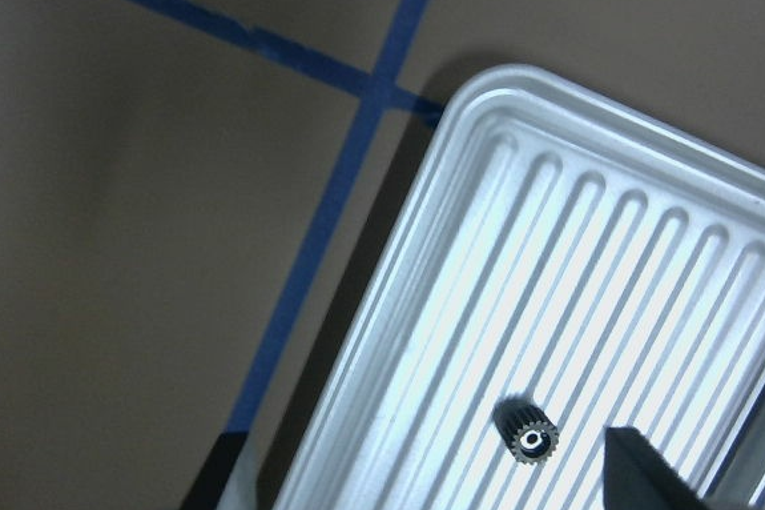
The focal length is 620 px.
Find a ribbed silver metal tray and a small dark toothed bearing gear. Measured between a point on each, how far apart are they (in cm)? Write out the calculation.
Ribbed silver metal tray: at (584, 261), depth ≈ 25.8 cm
Small dark toothed bearing gear: at (531, 437), depth ≈ 26.4 cm
Offset across the image ≈ 7.8 cm
Depth offset = 26.4 - 25.8 = 0.6 cm
Distance = √(offset across the image² + depth offset²) = √(7.8² + 0.6²) = 7.8 cm
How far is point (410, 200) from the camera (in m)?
0.242
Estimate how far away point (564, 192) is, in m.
0.252
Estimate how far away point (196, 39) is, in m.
0.229
